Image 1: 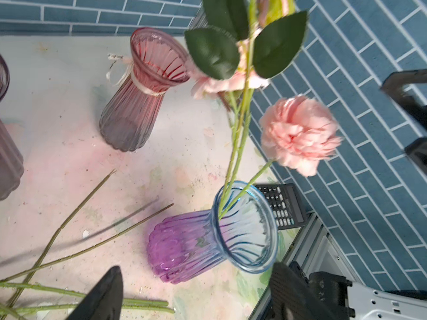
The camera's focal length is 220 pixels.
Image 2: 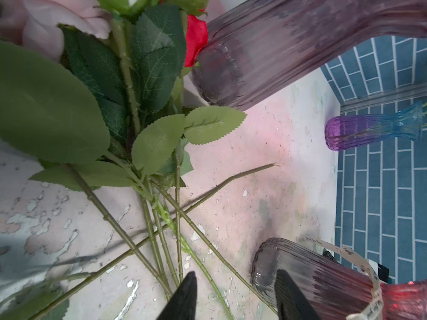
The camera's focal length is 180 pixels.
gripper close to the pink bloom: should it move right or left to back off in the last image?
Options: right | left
right
